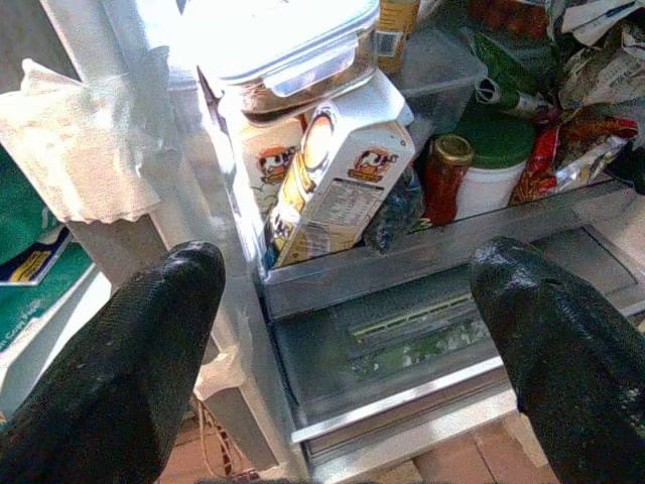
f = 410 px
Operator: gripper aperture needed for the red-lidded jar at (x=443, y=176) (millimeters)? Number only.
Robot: 36
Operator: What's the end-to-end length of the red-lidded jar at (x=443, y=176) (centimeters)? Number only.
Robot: 10
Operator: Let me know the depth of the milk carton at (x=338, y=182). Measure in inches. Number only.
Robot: 13
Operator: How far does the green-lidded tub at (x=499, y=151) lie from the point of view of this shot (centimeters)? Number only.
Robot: 41
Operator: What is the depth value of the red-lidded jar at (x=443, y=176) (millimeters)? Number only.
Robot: 396
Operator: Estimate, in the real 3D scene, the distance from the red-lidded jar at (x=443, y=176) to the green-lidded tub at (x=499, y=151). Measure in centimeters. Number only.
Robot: 7
